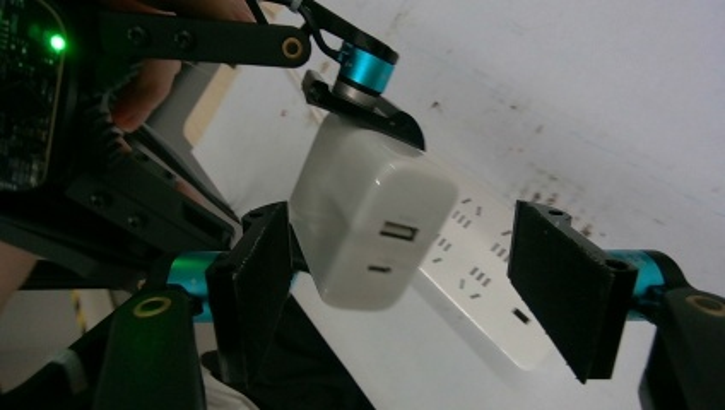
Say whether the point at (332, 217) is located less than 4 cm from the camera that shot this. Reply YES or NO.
NO
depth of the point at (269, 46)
7.6 cm
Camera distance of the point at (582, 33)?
31.5 cm
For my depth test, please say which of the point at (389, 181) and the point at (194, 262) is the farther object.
the point at (194, 262)
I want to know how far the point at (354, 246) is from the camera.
7.8 cm
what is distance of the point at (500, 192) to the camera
32.4 cm
